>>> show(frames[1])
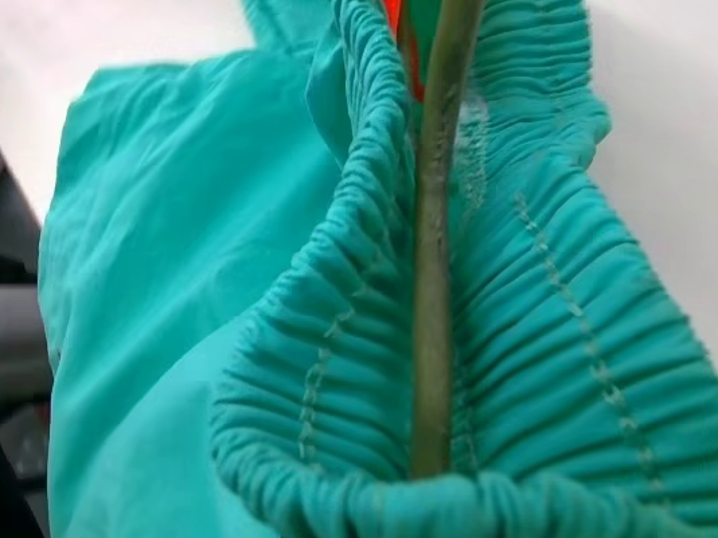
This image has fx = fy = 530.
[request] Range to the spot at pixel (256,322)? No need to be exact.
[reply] Approx. 75 millimeters.
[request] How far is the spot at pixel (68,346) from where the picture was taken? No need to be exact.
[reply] Approx. 176 millimeters.
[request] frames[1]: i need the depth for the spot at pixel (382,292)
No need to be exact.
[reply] Approx. 83 millimeters.
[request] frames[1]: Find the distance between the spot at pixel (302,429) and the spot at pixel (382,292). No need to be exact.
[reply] Approx. 24 millimeters.
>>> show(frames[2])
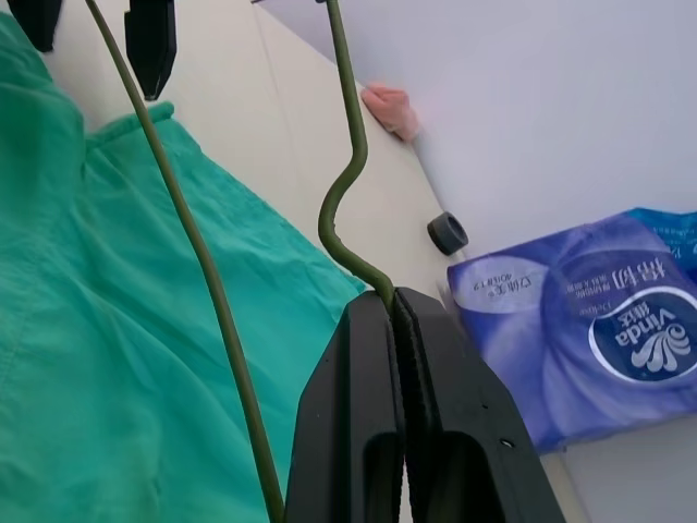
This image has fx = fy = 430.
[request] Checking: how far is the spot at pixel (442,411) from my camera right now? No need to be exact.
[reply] Approx. 62 millimeters.
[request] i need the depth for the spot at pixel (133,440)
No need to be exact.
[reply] Approx. 186 millimeters.
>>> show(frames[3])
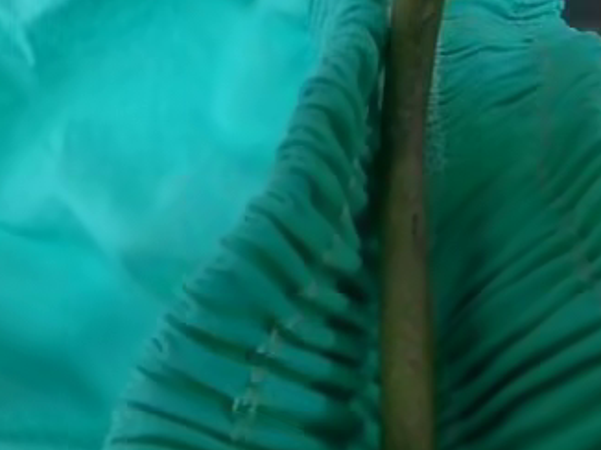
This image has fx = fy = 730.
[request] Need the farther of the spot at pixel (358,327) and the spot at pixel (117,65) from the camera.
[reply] The spot at pixel (117,65).
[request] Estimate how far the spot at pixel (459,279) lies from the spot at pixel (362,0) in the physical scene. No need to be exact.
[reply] Approx. 37 millimeters.
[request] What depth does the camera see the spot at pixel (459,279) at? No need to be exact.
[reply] Approx. 85 millimeters.
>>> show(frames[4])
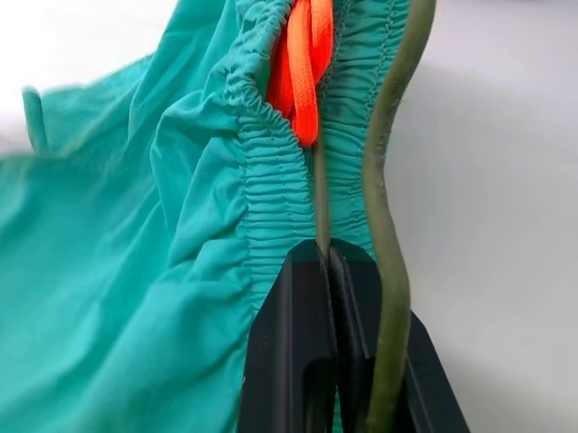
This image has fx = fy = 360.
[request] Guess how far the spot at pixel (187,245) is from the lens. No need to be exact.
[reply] Approx. 113 millimeters.
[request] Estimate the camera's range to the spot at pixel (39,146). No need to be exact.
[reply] Approx. 228 millimeters.
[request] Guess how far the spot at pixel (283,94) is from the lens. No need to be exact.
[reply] Approx. 105 millimeters.
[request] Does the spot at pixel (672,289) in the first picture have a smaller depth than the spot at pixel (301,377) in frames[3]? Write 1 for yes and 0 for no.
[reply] 0
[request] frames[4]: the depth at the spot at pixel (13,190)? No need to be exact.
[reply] Approx. 222 millimeters.
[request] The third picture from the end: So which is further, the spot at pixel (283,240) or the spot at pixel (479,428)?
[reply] The spot at pixel (283,240).
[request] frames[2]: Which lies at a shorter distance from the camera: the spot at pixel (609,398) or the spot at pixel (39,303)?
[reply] The spot at pixel (39,303).
